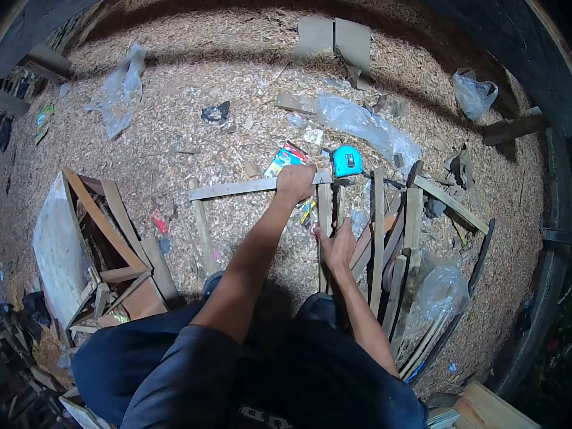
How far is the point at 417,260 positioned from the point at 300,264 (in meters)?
0.306

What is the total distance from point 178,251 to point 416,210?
2.090 ft

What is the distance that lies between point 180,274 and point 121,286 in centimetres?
19.7

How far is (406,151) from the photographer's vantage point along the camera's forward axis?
569 millimetres

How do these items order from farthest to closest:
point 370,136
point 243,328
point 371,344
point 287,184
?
point 370,136, point 287,184, point 371,344, point 243,328

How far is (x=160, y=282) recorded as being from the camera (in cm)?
51.3

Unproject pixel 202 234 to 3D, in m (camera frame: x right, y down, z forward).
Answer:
(-0.205, 0.049, 0.519)

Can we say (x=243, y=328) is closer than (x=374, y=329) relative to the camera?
Yes

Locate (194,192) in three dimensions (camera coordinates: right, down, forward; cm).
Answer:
(-21.7, -5.3, 49.2)

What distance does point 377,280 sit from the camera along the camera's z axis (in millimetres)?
512

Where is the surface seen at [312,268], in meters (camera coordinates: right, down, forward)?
(0.072, 0.143, 0.569)

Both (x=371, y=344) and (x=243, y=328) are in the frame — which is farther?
(x=371, y=344)

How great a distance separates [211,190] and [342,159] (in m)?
0.329

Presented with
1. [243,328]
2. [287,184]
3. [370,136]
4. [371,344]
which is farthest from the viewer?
[370,136]

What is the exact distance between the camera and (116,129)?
0.501 m

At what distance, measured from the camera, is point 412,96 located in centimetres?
52.6

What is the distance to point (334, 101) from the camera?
547 millimetres

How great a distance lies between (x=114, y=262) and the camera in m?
0.518

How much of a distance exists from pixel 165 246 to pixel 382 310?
0.639m

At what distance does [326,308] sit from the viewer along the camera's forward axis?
0.506 m

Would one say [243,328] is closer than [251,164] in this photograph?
Yes

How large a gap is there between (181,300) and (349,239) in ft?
1.582

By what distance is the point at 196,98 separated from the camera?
20.59 inches
